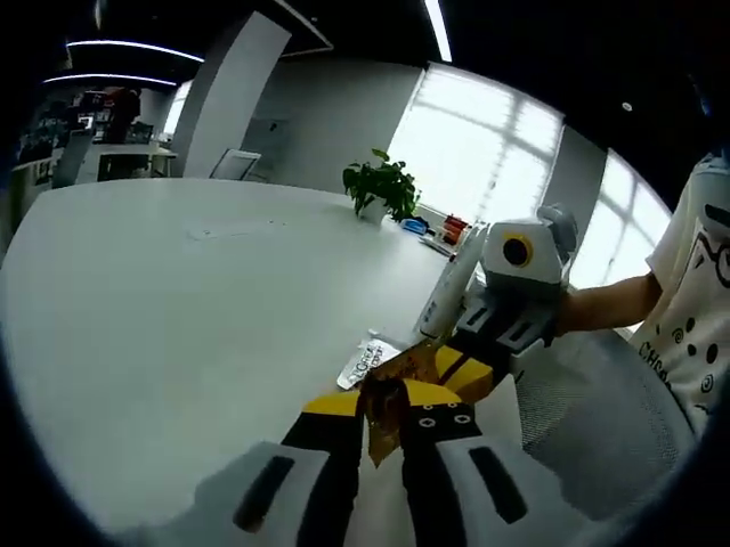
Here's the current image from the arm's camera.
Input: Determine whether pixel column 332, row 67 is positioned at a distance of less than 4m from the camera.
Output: Yes.
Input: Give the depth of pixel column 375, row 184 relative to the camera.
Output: About 1.00m.
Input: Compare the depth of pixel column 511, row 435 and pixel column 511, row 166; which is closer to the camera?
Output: Pixel column 511, row 435.
